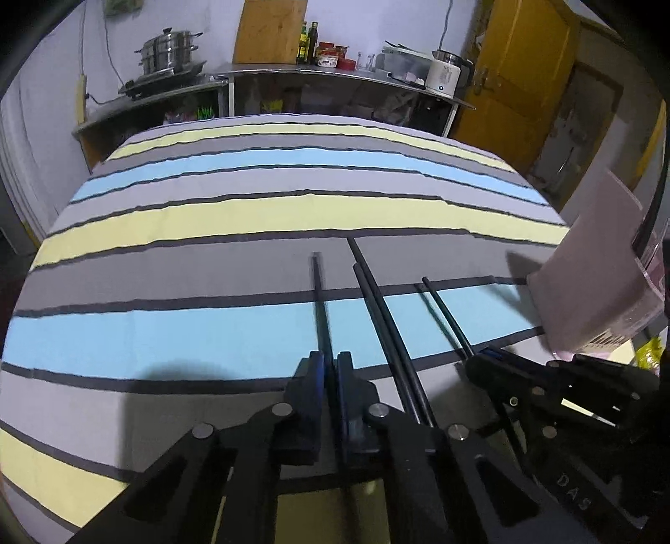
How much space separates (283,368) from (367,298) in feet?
0.216

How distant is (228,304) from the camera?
0.141m

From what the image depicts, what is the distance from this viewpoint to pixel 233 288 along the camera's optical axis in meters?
0.147

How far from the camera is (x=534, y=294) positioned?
0.603ft

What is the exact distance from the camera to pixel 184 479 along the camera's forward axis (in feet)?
0.145

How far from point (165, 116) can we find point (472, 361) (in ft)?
4.147

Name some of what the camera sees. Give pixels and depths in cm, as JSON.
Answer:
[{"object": "striped tablecloth", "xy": [209, 217], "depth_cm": 17.9}]

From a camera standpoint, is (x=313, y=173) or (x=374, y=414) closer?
(x=374, y=414)

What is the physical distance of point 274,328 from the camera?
137mm

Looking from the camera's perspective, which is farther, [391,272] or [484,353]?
[391,272]

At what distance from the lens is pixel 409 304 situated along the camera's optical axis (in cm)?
15.8

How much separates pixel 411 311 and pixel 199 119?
42.46 inches

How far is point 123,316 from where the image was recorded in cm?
12.2

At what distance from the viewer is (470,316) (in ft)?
0.521

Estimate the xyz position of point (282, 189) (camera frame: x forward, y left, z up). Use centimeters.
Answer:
(21.0, 4.3, 9.0)

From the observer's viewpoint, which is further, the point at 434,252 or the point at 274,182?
the point at 274,182

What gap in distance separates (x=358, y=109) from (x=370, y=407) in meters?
1.477

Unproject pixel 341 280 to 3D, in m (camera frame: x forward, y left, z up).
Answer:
(0.162, -0.006, 0.008)
